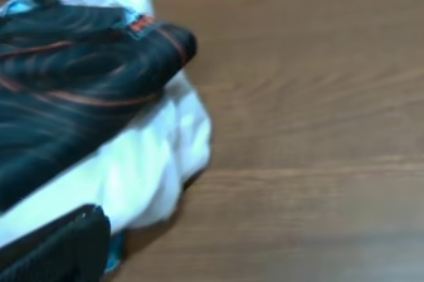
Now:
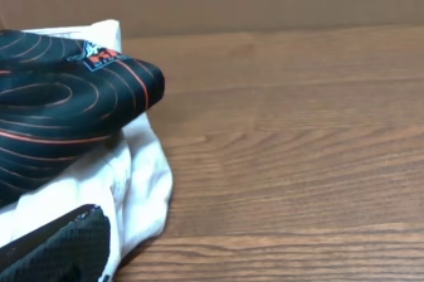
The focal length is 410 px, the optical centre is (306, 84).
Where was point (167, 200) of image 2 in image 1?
[209, 141]
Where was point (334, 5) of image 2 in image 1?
out of view
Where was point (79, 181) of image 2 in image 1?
[139, 133]
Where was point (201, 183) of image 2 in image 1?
[235, 126]
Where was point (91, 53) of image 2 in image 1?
[130, 21]
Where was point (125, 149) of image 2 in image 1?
[170, 100]
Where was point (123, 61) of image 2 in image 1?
[160, 27]
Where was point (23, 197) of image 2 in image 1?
[102, 146]
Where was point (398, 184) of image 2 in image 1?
[398, 122]
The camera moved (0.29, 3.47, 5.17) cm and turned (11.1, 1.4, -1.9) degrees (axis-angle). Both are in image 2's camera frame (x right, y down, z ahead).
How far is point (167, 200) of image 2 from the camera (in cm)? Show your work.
In image 1: (209, 141)
Lens distortion: small
With the camera's turn undone = (209, 141) rotated by (-11.1, -1.4, 1.9) degrees = (190, 222)
Parallax in x = 190 − 167 = 23 px
Pixels from centre = 190 − 306 = -116 px
Depth = (focal length × move right − pixels from centre × move ahead) ÷ parallax = (410 × 0.29 − (-116) × 5.17) ÷ 23 = (118.9 − (-599.72)) ÷ 23 = 718.62 ÷ 23 = 31.2 cm
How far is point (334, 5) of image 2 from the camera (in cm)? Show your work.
In image 1: out of view, so can't triangulate
Depth ≈ 60.9 cm
